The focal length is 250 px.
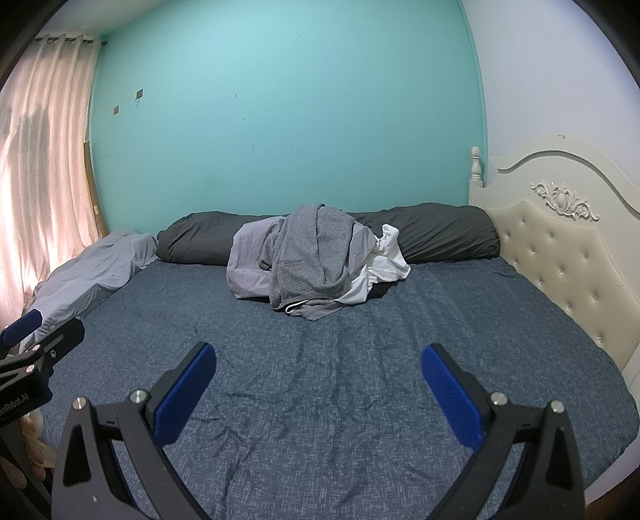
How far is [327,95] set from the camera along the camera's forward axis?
3.594ft

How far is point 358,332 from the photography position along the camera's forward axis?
710 millimetres

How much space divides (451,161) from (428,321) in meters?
1.039

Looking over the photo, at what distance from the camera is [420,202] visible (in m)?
1.327

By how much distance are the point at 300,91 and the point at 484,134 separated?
113.2 cm

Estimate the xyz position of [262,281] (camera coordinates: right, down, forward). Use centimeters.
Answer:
(-20.7, 2.5, 88.1)

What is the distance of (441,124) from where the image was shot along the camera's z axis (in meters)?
1.101

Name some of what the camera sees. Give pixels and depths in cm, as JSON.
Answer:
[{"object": "grey garment", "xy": [311, 259], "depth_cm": 86.7}]

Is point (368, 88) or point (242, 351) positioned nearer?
point (242, 351)

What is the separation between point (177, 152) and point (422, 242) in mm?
1546

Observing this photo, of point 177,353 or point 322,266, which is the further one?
point 322,266

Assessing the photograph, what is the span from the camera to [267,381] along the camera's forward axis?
555 millimetres

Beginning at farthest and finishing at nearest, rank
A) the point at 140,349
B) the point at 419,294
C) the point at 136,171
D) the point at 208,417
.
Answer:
the point at 136,171, the point at 419,294, the point at 140,349, the point at 208,417

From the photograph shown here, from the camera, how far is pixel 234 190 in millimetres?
1366

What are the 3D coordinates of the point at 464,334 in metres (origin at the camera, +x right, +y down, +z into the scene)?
(0.443, 0.183, 0.643)

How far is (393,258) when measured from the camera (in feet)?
3.306

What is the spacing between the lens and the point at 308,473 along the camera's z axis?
0.343m

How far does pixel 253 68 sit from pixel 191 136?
0.573 meters
